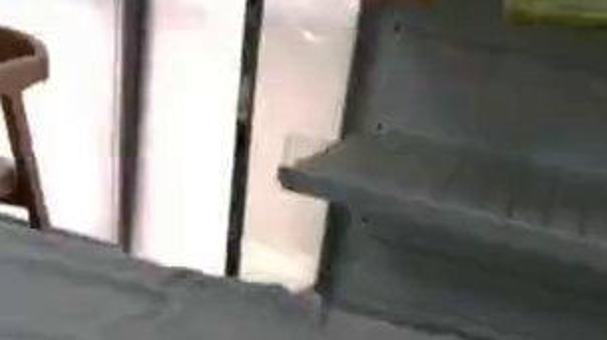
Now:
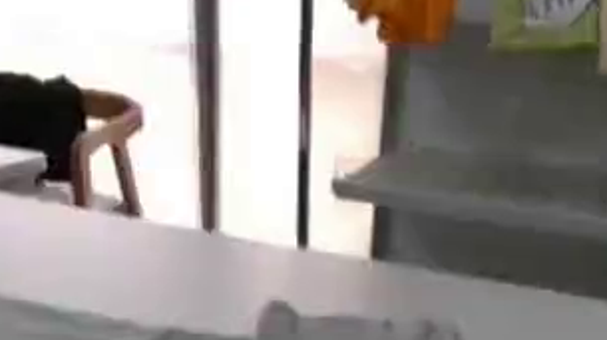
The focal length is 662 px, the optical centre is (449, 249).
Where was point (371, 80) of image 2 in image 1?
[335, 47]
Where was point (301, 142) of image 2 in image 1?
[241, 113]
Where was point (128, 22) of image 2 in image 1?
out of view
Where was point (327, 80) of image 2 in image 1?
[282, 42]
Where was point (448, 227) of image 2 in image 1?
[416, 232]
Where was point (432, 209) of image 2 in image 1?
[406, 215]
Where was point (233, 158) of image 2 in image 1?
[161, 124]
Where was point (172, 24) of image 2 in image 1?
out of view
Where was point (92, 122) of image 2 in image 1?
out of view
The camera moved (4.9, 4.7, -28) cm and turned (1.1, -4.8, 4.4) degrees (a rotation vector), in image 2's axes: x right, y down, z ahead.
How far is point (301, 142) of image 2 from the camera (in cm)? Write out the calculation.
Match in image 1: (241, 113)
Lens distortion: small
Without the rotation = (241, 113) rotated by (-1.1, 4.8, -4.4) degrees = (292, 143)
Shift in x = 292 - 301 = -9 px, too small to triangulate
Depth: about 121.4 cm
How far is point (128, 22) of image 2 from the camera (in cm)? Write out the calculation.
Match in image 1: out of view, so can't triangulate
Depth: about 205.8 cm
